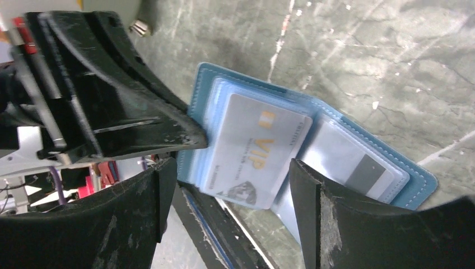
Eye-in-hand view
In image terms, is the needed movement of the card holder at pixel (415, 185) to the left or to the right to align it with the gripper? left
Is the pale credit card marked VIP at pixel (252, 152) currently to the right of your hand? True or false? true
